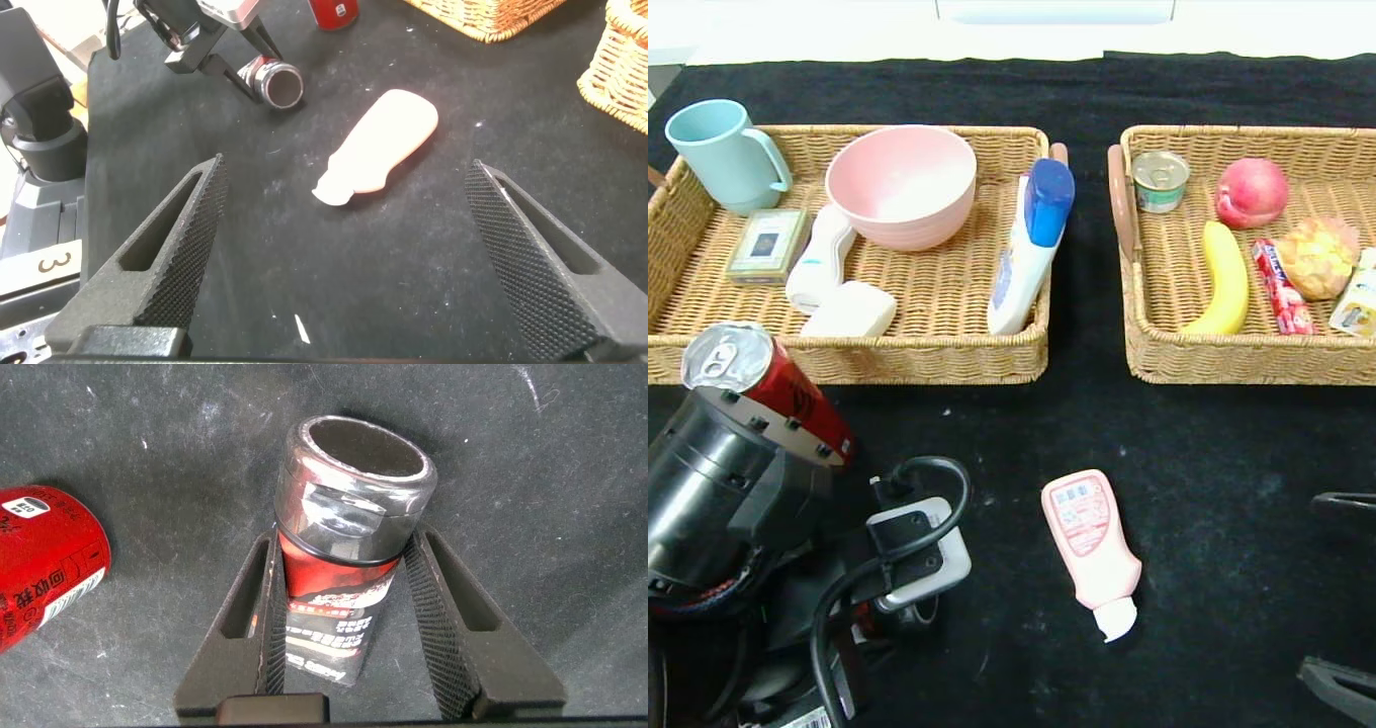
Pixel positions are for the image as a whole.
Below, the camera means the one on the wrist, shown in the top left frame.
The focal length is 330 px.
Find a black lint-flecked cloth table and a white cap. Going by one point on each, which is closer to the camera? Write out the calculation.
Black lint-flecked cloth table: pixel (406, 294), depth ≈ 22.0 cm
White cap: pixel (333, 190), depth ≈ 26.1 cm
Comparison: 22.0 < 26.1
Closer: black lint-flecked cloth table
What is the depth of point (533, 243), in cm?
8.5
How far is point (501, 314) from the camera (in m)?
0.195
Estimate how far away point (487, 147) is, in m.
0.257
